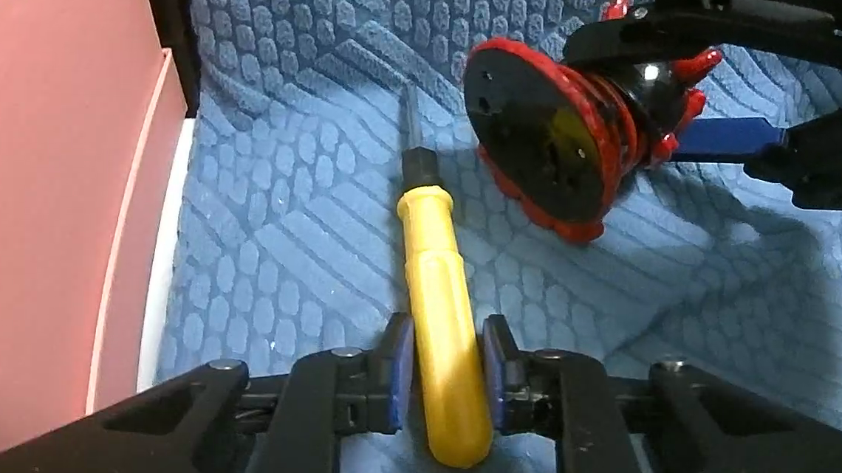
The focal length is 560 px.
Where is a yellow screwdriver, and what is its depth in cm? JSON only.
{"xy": [440, 312], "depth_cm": 15.7}
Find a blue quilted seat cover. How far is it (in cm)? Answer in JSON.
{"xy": [318, 209], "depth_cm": 20.4}
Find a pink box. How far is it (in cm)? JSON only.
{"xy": [8, 150], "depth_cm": 9.5}
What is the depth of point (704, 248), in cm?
20.4
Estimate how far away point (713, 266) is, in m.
0.199
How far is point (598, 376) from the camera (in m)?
0.094
